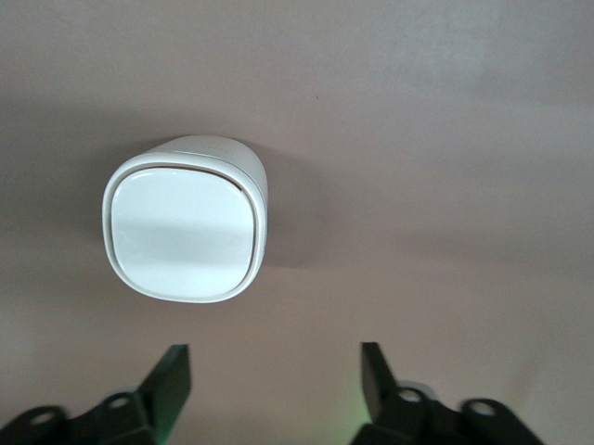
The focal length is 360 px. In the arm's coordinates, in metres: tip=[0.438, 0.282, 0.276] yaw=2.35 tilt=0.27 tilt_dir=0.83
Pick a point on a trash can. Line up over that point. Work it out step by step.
Trash can: pixel (186, 220)
Going straight down, the gripper lands at: (289, 175)
Error right in the picture ~ -0.079 m
Error up in the picture ~ 0.004 m
Picture right, in the arm's axes = (cos(yaw), sin(yaw)) = (cos(2.35), sin(2.35)) = (-0.703, 0.711)
Picture up, in the arm's axes = (-sin(yaw), cos(yaw)) = (-0.711, -0.703)
Move = error right * picture right + error up * picture up = -0.079 * (-0.703, 0.711) + 0.004 * (-0.711, -0.703) = (0.053, -0.059) m
Goal = tip + move = (0.438, 0.282) + (0.053, -0.059) = (0.491, 0.223) m
Length of the move = sqrt(0.053**2 + (-0.059)**2) = 0.079 m
Lined up to begin with (within 0.02 m)? 0.079 >= 0.02, so no
